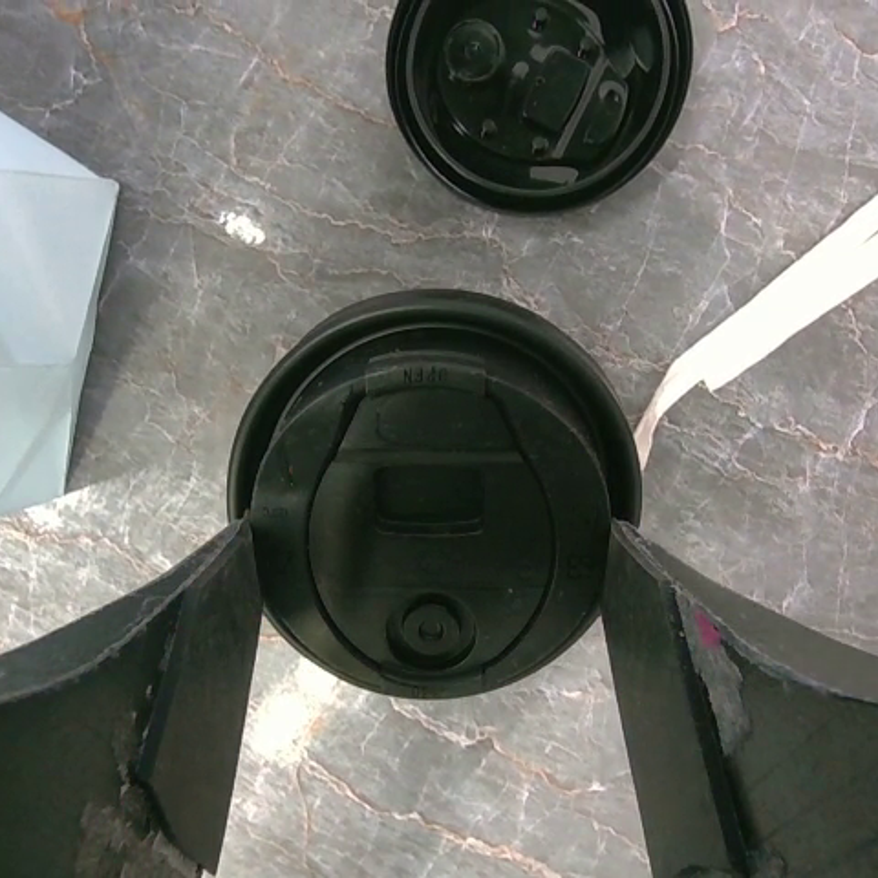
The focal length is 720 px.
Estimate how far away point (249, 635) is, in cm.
13.3
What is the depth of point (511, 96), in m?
0.228
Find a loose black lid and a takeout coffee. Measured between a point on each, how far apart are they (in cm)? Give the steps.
Loose black lid: pixel (538, 83), depth ~ 22.7 cm
Takeout coffee: pixel (432, 522), depth ~ 14.0 cm
Gap across the image ~ 13.4 cm
Depth gap = 22.7 - 14.0 = 8.7 cm
Total distance = sqrt(gap across the image**2 + depth gap**2) = sqrt(13.4**2 + 8.7**2) = 16.0 cm
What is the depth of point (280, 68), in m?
0.233
